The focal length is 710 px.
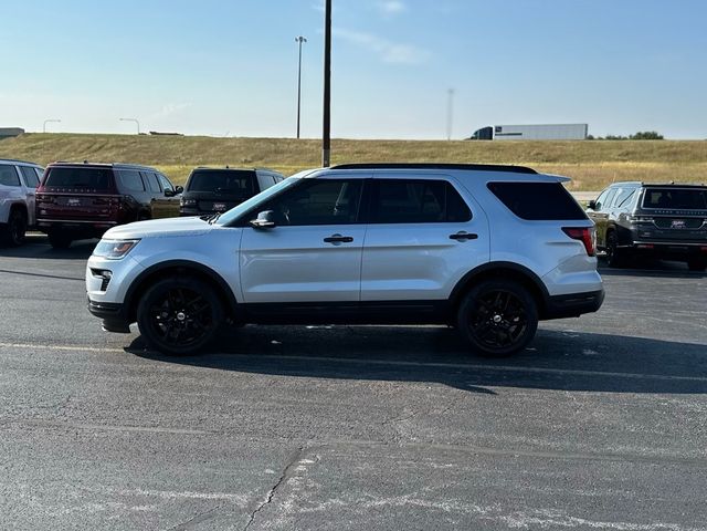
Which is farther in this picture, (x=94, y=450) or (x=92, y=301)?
(x=92, y=301)

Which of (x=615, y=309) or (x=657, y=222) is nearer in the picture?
(x=615, y=309)

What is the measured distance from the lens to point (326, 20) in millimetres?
21703

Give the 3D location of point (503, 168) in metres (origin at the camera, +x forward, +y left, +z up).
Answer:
(7.27, -1.53, 0.99)

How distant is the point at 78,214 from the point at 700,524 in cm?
1373

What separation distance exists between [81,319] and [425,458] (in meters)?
5.55

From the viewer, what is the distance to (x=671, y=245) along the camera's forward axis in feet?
46.1

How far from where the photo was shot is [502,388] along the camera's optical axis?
6023mm

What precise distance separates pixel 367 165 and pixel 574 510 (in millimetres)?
4280

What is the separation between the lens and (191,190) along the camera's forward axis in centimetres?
1523

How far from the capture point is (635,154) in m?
66.4

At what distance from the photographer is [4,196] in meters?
15.6

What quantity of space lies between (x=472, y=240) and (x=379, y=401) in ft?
6.75

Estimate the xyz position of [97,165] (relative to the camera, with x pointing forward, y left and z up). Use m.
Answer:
(15.17, 5.46, 2.14)

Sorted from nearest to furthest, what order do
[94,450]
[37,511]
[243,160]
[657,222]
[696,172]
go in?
[37,511] < [94,450] < [657,222] < [696,172] < [243,160]

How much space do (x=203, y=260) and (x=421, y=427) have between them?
2.81 m

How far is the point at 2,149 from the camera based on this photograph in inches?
2815

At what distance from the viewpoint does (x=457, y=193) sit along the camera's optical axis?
7.01 meters

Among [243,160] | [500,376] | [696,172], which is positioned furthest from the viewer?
[243,160]

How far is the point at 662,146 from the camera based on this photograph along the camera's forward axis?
70.2m

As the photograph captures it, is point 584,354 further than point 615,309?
No

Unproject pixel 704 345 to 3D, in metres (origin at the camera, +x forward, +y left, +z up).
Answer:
(7.77, -3.84, -0.88)

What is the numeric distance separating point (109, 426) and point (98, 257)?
7.89 ft
